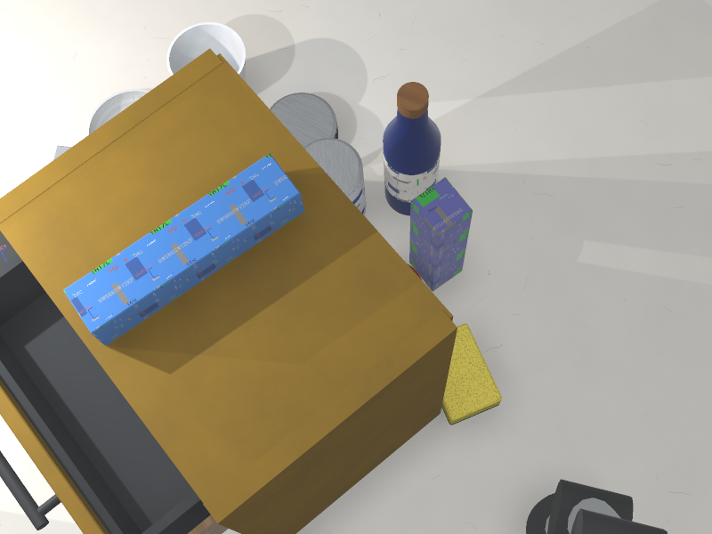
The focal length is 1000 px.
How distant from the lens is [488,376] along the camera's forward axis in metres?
1.06

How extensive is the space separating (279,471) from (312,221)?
0.19 meters

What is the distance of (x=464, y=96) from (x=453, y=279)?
0.757 ft

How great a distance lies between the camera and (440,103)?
119.4 centimetres

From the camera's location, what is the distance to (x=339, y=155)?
3.470 feet

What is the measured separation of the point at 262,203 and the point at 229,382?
13.4 centimetres

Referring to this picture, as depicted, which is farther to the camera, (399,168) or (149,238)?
(399,168)

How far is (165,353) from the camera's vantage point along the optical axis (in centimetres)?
74.4

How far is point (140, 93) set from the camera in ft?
3.89

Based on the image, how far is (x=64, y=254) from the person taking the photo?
0.77 meters

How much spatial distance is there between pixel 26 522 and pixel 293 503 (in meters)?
0.36

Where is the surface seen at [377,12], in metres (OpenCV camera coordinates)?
(0.027, -0.314, 1.238)

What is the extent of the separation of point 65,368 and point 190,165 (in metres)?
0.21

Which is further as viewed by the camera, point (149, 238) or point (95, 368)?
point (95, 368)

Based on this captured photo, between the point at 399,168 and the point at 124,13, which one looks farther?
the point at 124,13

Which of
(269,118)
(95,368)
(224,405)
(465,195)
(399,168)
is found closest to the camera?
(224,405)

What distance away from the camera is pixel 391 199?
3.716ft

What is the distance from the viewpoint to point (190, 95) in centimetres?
81.2

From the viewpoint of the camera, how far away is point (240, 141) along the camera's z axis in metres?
0.80

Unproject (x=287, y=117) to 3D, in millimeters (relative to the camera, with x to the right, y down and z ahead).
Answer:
(-80, -173, 1158)

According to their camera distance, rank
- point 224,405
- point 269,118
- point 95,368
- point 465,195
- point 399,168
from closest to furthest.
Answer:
point 224,405, point 269,118, point 95,368, point 399,168, point 465,195

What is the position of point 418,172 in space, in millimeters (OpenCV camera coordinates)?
(65, -98, 1036)

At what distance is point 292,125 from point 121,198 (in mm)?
400
